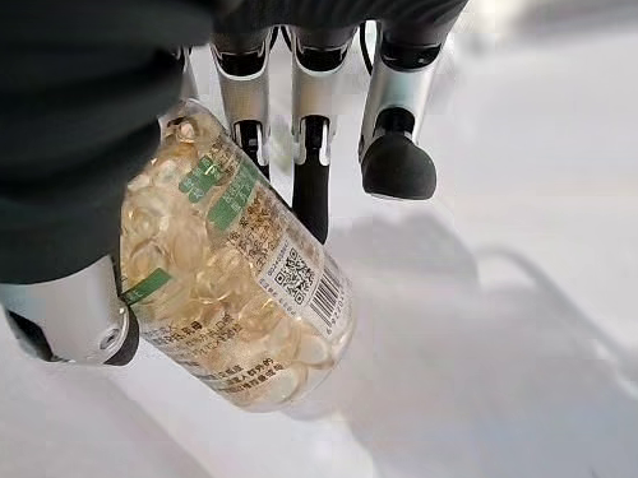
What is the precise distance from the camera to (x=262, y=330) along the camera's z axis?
0.10 meters

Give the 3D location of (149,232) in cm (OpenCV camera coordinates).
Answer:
(-3.7, -0.1, 8.4)

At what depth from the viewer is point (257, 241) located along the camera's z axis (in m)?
0.10

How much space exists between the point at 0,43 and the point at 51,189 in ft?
0.05

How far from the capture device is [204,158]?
0.09 m

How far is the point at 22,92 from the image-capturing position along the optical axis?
3.7 centimetres

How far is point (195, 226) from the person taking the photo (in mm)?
88

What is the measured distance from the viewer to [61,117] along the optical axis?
40 millimetres

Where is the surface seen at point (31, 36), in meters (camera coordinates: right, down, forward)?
(-0.027, -0.019, 0.035)

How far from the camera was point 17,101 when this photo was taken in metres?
0.04

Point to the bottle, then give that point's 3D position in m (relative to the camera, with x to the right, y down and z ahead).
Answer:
[235, 272], at (-0.020, 0.008, 0.093)

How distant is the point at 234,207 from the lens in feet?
0.31

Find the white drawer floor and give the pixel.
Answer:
(546, 335)
